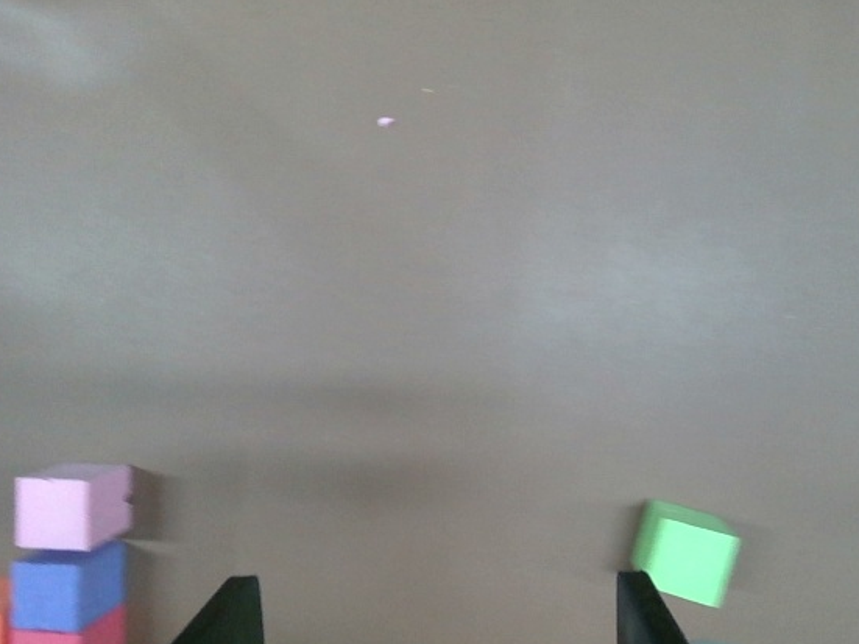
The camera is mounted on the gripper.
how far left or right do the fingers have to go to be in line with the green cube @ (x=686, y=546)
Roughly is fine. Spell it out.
one hundred eighty millimetres right
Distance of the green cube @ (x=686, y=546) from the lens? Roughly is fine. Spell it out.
four hundred eighty-five millimetres
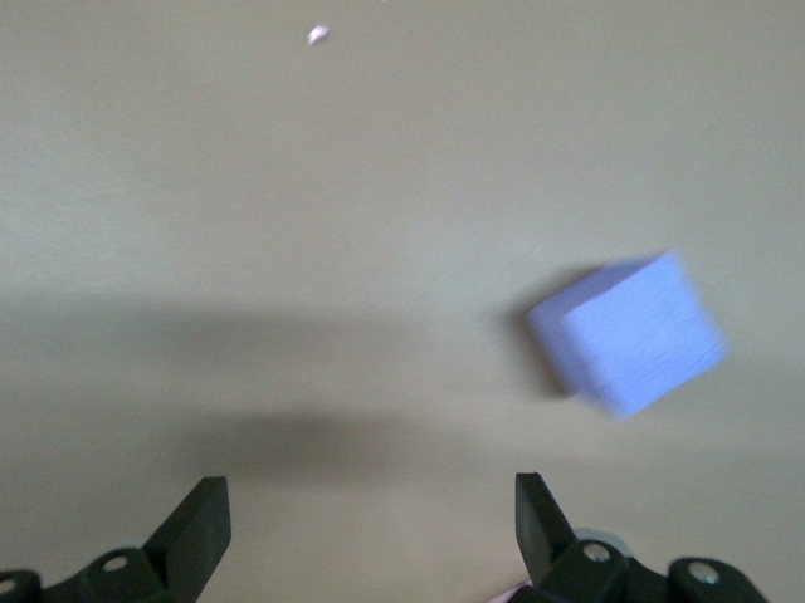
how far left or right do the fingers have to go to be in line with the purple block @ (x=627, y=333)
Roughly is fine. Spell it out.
one hundred sixteen millimetres right
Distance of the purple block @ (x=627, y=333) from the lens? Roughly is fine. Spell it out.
two hundred thirty millimetres
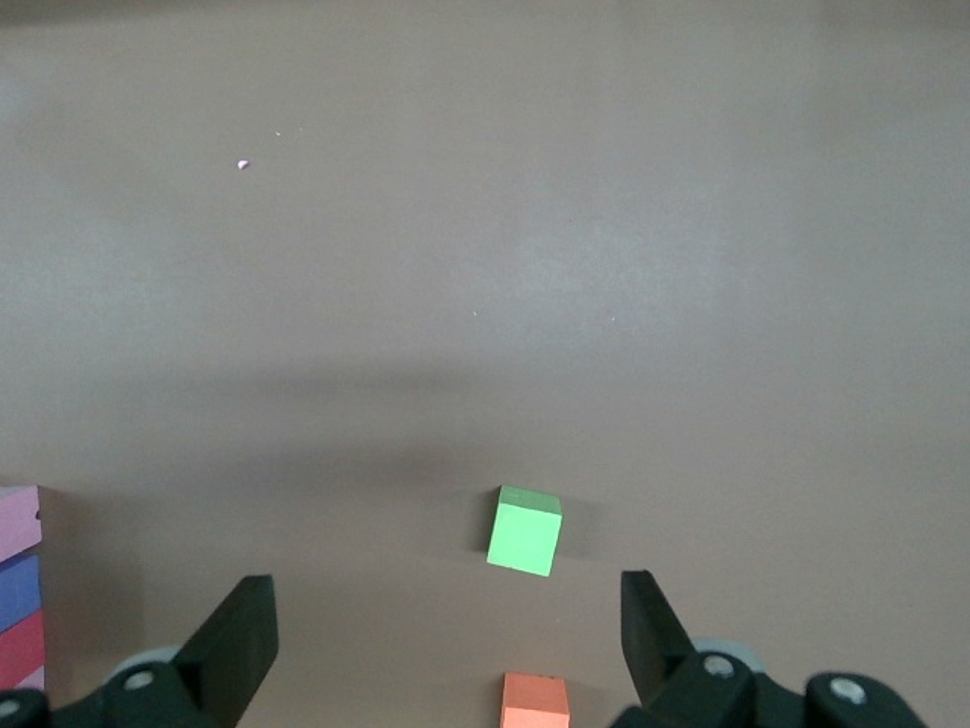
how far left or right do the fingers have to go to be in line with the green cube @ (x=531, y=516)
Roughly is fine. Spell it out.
fifty-four millimetres right
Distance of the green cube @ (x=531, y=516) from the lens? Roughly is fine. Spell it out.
five hundred forty-three millimetres
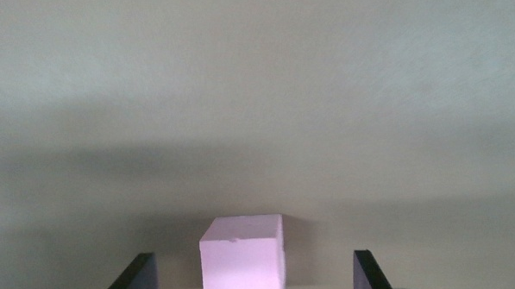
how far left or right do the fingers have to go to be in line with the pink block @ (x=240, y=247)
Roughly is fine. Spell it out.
seventeen millimetres left
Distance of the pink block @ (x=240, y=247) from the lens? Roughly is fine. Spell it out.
two hundred fifty-one millimetres
